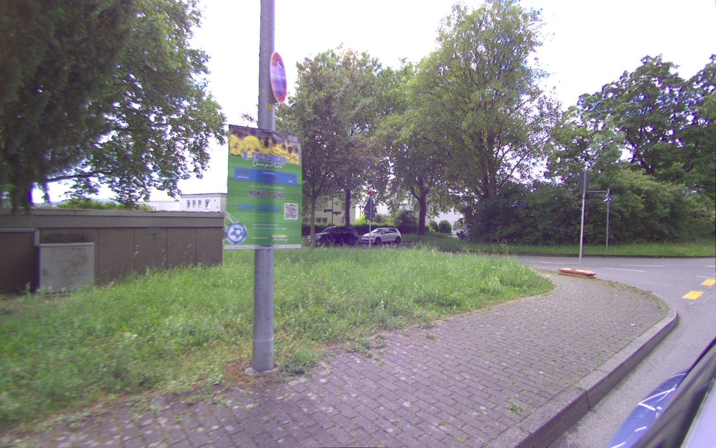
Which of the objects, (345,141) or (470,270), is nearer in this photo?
(470,270)

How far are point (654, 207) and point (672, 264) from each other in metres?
9.57

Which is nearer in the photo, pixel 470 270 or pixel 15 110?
pixel 15 110

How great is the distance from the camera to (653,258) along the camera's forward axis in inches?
664

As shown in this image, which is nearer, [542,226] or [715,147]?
[542,226]

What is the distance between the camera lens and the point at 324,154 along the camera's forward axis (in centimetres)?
1289

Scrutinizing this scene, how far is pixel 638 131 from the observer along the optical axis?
3035cm

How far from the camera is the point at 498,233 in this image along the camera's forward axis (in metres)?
24.8

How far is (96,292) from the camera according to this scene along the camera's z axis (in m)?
6.12

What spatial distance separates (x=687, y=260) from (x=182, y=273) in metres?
19.8

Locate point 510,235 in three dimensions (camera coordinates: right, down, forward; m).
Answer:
(10.84, 1.07, 25.47)

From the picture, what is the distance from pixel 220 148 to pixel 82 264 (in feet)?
62.6

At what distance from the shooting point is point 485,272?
811cm

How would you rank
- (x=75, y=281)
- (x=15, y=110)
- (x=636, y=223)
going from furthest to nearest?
(x=636, y=223)
(x=75, y=281)
(x=15, y=110)

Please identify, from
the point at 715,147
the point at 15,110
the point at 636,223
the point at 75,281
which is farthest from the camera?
the point at 715,147

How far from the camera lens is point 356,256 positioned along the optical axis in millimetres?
10130

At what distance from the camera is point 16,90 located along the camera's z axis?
187 inches

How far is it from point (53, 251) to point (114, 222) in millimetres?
1114

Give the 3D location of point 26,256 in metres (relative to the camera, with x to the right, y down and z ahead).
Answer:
(-5.93, 0.64, 6.72)

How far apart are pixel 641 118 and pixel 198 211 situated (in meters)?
48.2

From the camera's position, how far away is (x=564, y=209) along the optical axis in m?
21.6

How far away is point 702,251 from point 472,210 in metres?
13.3

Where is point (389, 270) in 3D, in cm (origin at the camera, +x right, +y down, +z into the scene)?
(66, 89, 681)
